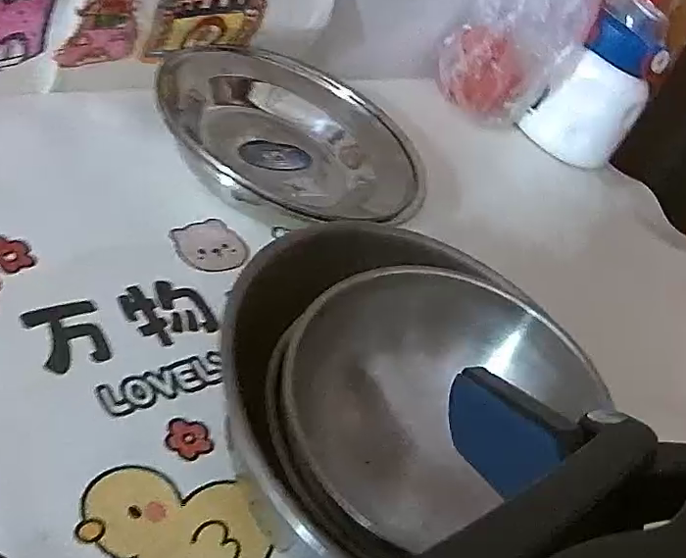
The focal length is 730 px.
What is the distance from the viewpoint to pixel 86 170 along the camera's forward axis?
35.1 centimetres

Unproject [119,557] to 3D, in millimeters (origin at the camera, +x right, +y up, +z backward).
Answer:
(-71, -96, -227)

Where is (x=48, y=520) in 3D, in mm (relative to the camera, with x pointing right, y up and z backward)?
(-95, -83, -223)

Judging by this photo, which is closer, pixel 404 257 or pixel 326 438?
pixel 326 438

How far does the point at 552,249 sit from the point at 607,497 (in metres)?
0.453

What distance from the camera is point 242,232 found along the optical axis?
1.235 ft

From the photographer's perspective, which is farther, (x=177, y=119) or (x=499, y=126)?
(x=499, y=126)

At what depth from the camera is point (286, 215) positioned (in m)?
0.355

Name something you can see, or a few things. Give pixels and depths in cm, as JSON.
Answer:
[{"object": "larger bowl", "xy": [255, 337], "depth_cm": 24.0}, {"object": "shallow steel plate", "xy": [289, 136], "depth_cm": 44.5}, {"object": "smaller bowl", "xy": [412, 386], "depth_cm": 27.2}]

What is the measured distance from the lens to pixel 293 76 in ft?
1.527

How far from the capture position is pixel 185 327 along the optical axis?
314 millimetres

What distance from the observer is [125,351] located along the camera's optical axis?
288 mm

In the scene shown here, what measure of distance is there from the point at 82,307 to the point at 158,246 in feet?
0.192

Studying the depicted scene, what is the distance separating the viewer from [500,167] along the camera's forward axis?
1.891 ft

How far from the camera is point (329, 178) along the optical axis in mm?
429

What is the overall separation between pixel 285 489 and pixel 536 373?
0.128m

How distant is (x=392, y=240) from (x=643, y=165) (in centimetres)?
74.0

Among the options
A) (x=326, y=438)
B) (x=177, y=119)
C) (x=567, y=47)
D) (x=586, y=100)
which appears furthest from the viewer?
(x=586, y=100)
